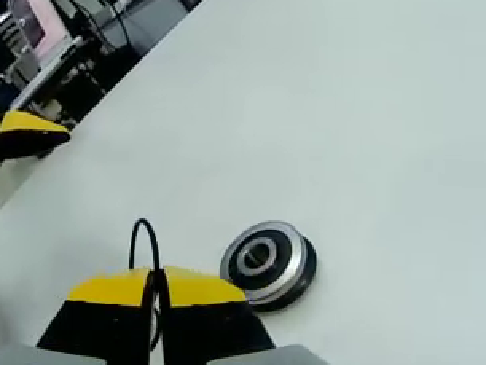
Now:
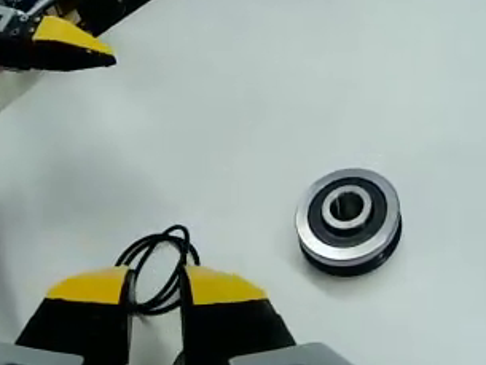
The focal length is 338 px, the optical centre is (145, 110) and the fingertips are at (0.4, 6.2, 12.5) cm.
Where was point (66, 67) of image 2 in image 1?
[33, 152]
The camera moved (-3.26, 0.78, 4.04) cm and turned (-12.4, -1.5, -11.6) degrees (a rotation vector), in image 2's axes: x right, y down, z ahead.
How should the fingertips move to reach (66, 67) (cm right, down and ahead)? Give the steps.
In image 1: (33, 152)
Lens distortion: too large to triangulate
Estimated depth ≈ 19.1 cm
Right of the camera ≈ -4.6 cm
Down from the camera ≈ -2.5 cm
Offset = (right, down, depth) − fingertips = (-4.6, -2.5, 19.1) − (0.4, 6.2, 12.5) = (-5.0, -8.7, 6.6) cm
Would the fingertips close on that exact spot? no
